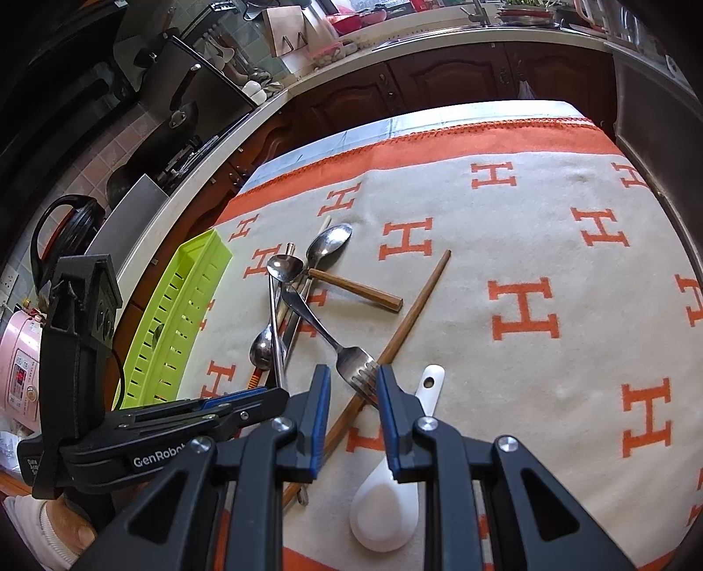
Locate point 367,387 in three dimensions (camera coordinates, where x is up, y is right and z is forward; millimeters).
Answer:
(-50, 9, 154)

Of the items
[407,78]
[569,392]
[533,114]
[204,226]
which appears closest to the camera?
[569,392]

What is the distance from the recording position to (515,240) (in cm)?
17.4

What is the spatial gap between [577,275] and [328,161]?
1.197 ft

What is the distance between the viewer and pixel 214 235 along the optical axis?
317 mm

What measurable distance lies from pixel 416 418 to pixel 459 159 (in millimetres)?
276

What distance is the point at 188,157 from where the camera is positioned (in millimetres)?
640

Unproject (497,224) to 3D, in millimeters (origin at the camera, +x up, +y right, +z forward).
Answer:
(64, 117, 189)

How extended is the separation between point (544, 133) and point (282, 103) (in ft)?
2.564

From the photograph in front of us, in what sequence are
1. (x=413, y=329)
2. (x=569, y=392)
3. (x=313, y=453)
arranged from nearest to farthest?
(x=313, y=453) < (x=569, y=392) < (x=413, y=329)

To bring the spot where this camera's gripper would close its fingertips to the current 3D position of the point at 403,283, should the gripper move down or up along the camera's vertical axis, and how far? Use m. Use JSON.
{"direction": "up", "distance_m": 0.051}

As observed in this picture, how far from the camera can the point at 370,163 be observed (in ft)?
1.034

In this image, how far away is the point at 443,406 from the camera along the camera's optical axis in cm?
14.2

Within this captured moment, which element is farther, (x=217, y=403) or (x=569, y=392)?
(x=217, y=403)

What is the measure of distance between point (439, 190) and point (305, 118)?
0.821m

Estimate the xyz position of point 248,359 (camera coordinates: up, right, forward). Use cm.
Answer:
(-5.2, -9.5, 23.0)

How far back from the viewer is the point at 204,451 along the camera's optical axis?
0.063m

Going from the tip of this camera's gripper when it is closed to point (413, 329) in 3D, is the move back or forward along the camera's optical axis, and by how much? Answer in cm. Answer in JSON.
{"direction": "forward", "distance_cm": 4.8}

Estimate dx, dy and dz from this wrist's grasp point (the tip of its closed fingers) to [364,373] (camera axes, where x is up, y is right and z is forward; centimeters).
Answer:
(-0.6, 0.6, 2.7)

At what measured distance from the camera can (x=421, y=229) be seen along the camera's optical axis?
0.721 feet

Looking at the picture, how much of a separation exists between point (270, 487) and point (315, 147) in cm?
53.2

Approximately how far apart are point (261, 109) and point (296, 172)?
1.440 feet

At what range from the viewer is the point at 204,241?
1.140ft

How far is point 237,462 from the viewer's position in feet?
0.212

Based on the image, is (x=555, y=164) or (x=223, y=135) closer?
(x=555, y=164)

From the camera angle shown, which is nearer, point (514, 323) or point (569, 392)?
point (569, 392)

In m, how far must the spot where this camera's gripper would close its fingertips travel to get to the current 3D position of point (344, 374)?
0.031
